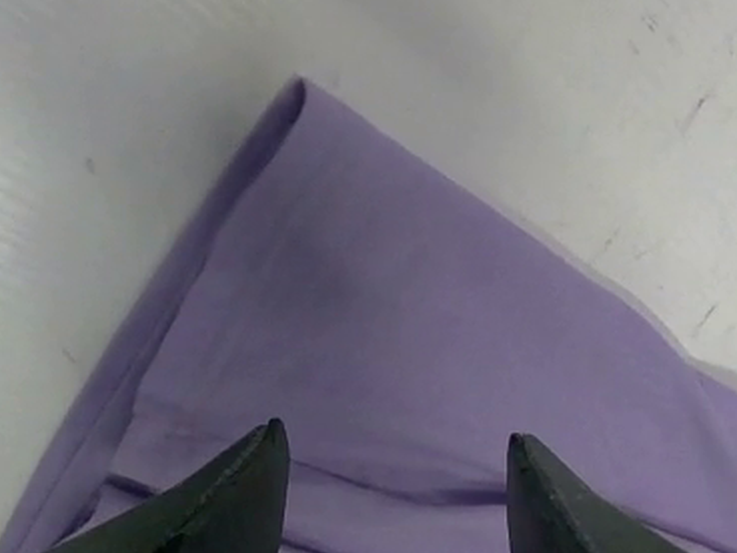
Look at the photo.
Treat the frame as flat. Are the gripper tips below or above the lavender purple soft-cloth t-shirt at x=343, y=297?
below

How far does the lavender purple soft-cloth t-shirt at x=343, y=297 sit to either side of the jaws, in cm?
2 to the left

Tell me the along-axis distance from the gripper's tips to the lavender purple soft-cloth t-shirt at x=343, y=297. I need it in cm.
9

